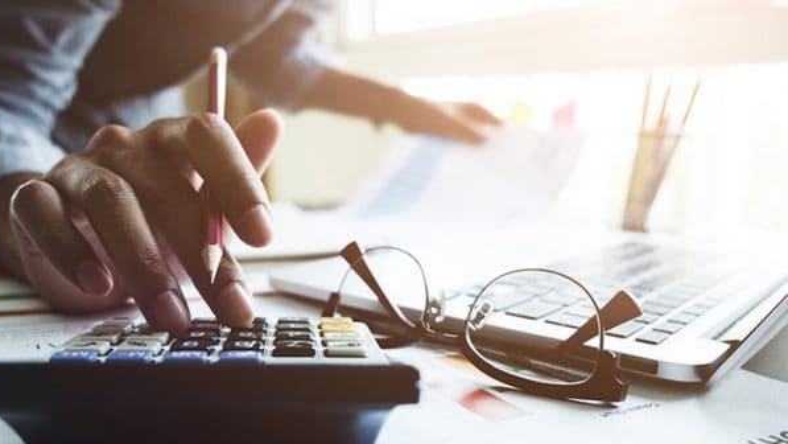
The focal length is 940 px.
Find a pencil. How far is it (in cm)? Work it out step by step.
Pixel: (210, 208)
Opposite edges: (210, 282), (218, 49)
Apparent size = √((218 − 210)² + (282 − 49)²) = 233 px
Real size ≈ 11.2 cm
Depth = focal length × real size ÷ apparent size = 940 × 11.2 ÷ 233 = 45.2 cm
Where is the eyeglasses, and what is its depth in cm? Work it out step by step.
Pixel: (500, 321)
Opposite edges: (342, 276), (617, 356)
Apparent size = √((617 − 342)² + (356 − 276)²) = 286 px
Real size ≈ 14.0 cm
Depth = focal length × real size ÷ apparent size = 940 × 14.0 ÷ 286 = 46.0 cm
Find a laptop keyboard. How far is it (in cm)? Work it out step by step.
Pixel: (642, 276)
Opposite edges: (452, 292), (745, 279)
Apparent size = √((745 − 452)² + (292 − 279)²) = 293 px
Real size ≈ 16.1 cm
Depth = focal length × real size ÷ apparent size = 940 × 16.1 ÷ 293 = 51.7 cm
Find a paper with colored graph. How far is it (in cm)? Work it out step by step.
Pixel: (469, 177)
Opposite edges: (345, 206), (574, 161)
Apparent size = √((574 − 345)² + (206 − 161)²) = 233 px
Real size ≈ 20.7 cm
Depth = focal length × real size ÷ apparent size = 940 × 20.7 ÷ 233 = 83.5 cm
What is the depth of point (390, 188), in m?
0.881
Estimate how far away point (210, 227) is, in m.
0.455
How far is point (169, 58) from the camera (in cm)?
99.6
